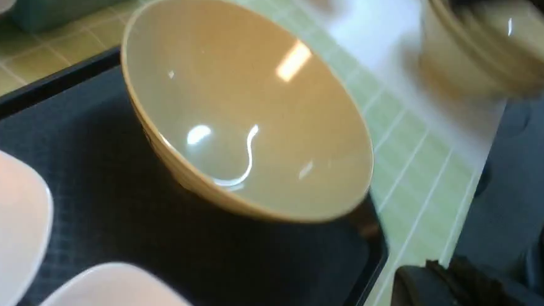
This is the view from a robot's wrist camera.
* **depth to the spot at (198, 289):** 394 mm
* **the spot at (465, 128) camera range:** 800 mm
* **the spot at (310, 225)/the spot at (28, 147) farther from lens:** The spot at (310, 225)
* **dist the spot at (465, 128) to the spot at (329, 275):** 414 mm
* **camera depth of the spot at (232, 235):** 442 mm
